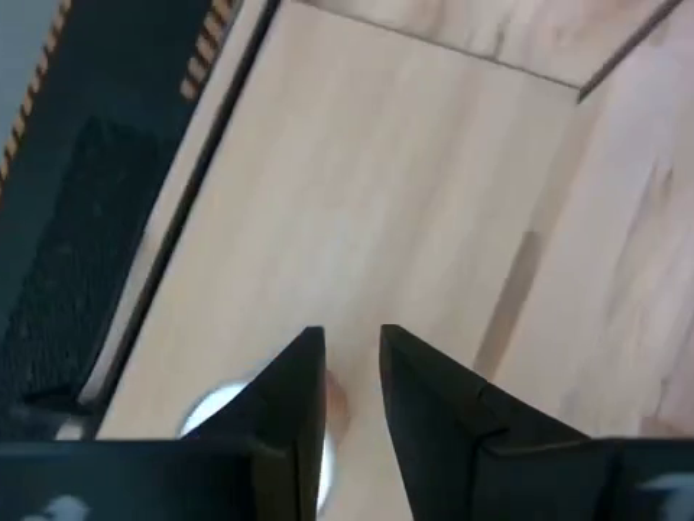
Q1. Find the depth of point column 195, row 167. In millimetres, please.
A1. 306 mm

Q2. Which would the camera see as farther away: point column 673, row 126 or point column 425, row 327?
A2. point column 673, row 126

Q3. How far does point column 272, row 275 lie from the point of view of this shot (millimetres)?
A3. 286 mm

